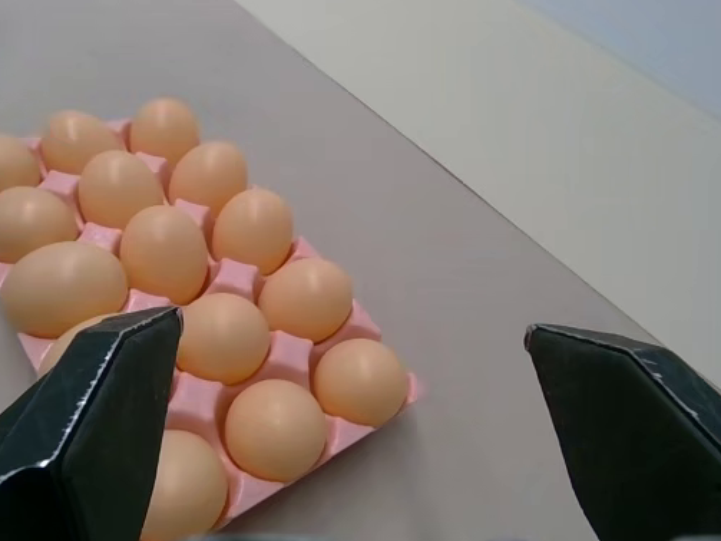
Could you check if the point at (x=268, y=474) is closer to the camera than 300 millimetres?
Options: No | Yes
Yes
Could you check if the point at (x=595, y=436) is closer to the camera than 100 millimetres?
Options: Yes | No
Yes
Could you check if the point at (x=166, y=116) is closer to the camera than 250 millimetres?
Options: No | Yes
No
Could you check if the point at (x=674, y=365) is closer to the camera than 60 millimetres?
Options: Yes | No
No
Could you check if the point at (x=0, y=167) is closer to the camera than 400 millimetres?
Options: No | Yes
Yes
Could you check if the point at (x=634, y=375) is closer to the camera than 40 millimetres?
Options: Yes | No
No
